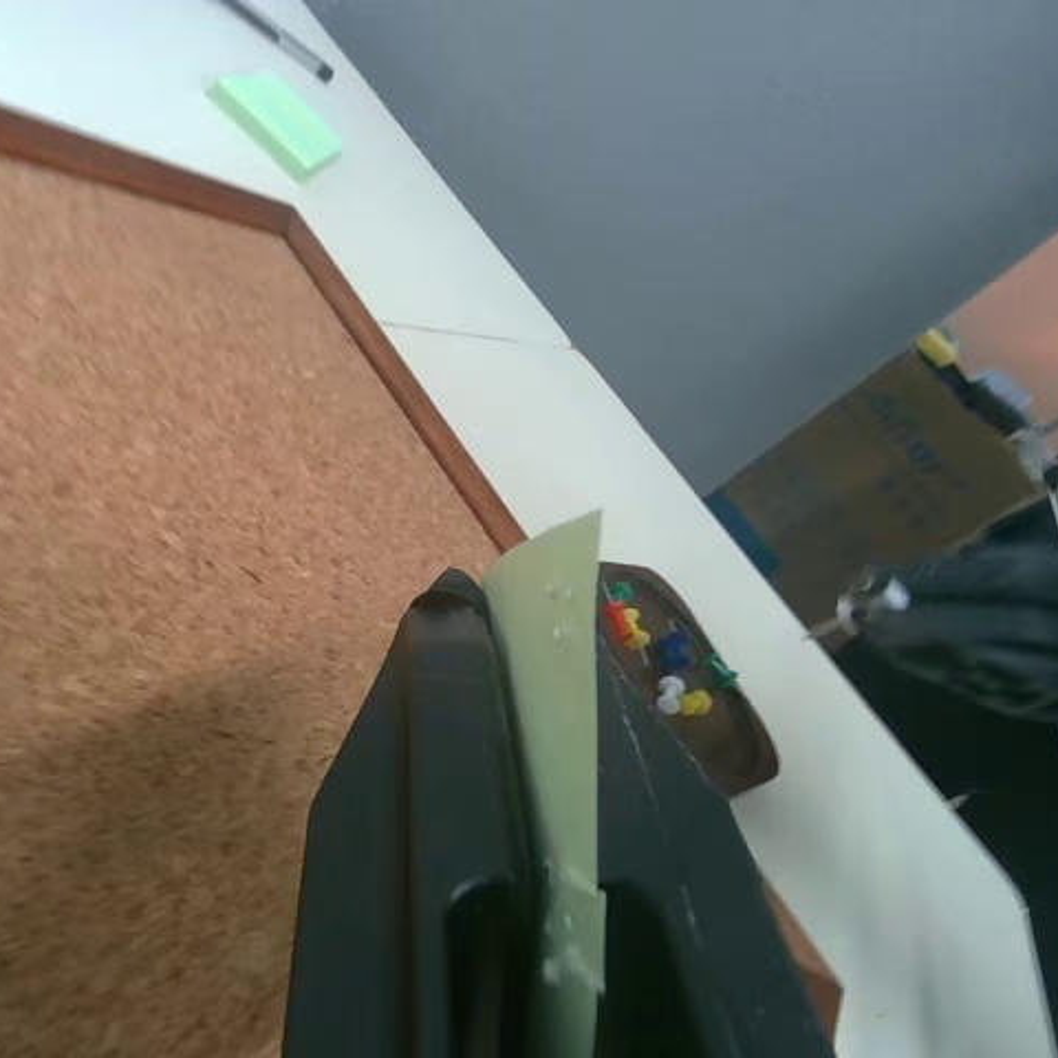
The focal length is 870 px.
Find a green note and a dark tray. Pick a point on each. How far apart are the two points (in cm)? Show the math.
Green note: pixel (263, 104), depth ≈ 37.9 cm
Dark tray: pixel (728, 739), depth ≈ 30.2 cm
Gap in the image plane ≈ 31.8 cm
Depth gap = 37.9 - 30.2 = 7.7 cm
Distance = √(gap in the image plane² + depth gap²) = √(31.8² + 7.7²) = 32.7 cm
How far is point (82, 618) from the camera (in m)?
0.135
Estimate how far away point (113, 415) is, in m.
0.171
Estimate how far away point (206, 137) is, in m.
0.314
